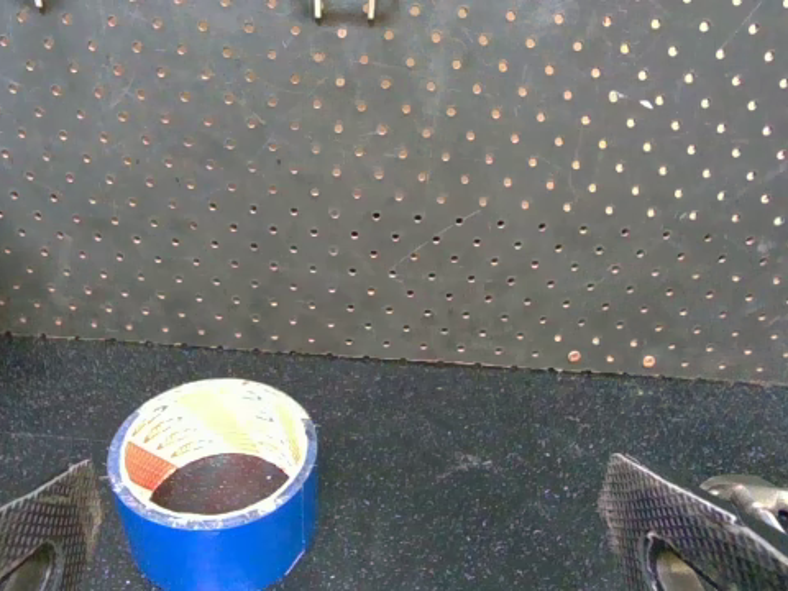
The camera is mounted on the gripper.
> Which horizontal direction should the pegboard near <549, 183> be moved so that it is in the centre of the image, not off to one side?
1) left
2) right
1
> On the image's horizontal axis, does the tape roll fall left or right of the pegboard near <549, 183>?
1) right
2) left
2
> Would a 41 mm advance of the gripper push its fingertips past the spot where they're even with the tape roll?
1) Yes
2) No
2
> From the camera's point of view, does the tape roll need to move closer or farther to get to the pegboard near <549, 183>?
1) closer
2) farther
2
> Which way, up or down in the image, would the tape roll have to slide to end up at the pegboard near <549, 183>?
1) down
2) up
2
